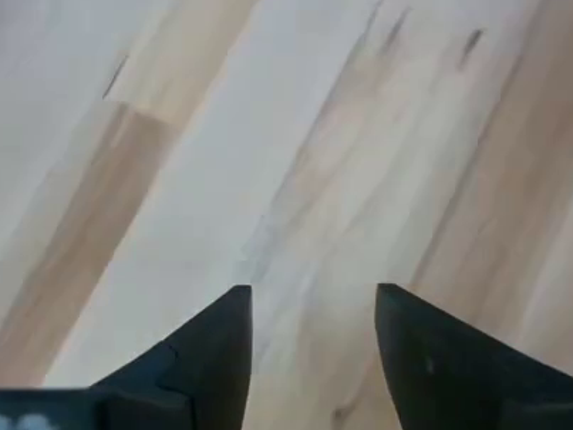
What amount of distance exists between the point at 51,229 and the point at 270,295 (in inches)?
3.54

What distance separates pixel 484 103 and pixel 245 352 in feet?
0.397

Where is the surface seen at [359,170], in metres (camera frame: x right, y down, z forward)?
(0.025, -0.015, 0.160)

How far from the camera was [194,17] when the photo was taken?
7.32 inches

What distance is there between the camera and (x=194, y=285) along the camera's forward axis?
160mm

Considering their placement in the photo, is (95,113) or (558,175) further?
(95,113)

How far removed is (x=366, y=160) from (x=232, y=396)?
0.340 ft

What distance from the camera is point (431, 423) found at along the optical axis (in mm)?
78

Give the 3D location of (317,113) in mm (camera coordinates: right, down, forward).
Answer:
(11, -37, 168)

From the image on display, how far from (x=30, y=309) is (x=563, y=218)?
0.188 metres

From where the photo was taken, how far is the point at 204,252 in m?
0.163

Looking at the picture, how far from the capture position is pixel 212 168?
0.556ft

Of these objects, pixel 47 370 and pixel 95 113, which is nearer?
pixel 47 370

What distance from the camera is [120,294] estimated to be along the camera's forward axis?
0.164 m

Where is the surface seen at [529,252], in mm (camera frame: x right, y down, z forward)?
(76, 12, 145)

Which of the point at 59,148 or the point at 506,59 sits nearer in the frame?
the point at 506,59

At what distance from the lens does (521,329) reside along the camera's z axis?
0.462ft

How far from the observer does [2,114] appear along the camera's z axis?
0.626 ft

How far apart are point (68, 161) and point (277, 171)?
85mm

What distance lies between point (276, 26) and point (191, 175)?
67 millimetres

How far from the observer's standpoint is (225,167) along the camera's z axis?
0.169m
